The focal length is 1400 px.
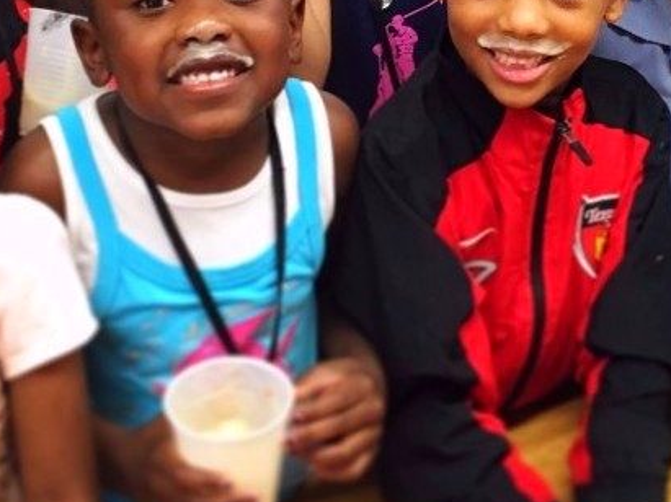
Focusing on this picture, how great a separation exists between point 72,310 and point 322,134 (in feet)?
0.93

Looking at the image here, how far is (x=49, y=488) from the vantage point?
0.99 meters

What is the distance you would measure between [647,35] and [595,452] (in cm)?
51

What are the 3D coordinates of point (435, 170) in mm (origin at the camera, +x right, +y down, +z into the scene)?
(84, -68, 1179)

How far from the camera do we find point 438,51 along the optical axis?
1251 millimetres

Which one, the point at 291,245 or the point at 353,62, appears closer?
the point at 291,245

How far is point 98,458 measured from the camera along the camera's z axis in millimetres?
999

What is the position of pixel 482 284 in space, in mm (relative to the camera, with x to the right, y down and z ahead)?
(125, 29, 1190)

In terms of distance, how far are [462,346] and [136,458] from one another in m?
0.29

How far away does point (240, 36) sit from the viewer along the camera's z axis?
3.61 ft

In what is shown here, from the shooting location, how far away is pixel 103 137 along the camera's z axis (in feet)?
3.73

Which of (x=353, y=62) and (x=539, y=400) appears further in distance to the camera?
(x=353, y=62)

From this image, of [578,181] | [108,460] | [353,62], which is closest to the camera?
[108,460]

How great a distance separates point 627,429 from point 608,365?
68 mm

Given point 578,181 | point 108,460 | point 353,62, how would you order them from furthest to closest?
point 353,62 > point 578,181 > point 108,460

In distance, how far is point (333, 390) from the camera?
105cm

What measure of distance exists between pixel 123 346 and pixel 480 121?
1.17 feet

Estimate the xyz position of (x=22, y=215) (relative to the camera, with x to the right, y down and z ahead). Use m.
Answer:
(-0.22, -0.03, 1.03)

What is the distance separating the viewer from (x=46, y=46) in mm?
1345

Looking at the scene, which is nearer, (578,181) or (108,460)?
(108,460)

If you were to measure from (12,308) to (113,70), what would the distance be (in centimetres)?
24

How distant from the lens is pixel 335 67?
1654 mm

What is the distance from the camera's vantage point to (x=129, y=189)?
112 cm
